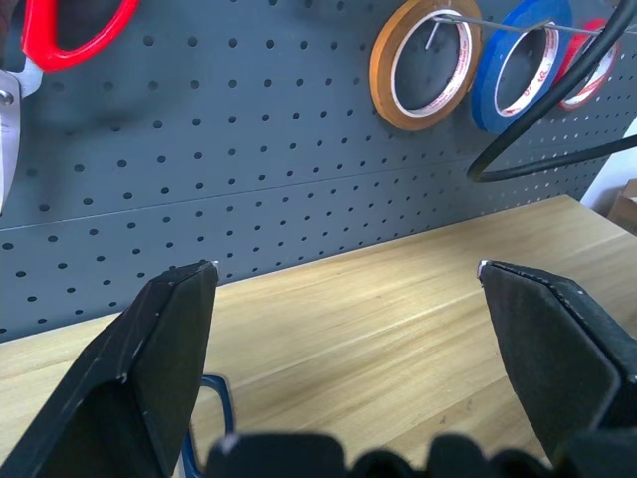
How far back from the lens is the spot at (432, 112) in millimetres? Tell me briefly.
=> The depth is 333 millimetres.
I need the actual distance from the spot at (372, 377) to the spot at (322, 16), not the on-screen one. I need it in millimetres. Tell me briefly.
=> Just about 260 millimetres.
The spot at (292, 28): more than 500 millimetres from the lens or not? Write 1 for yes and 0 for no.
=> 0
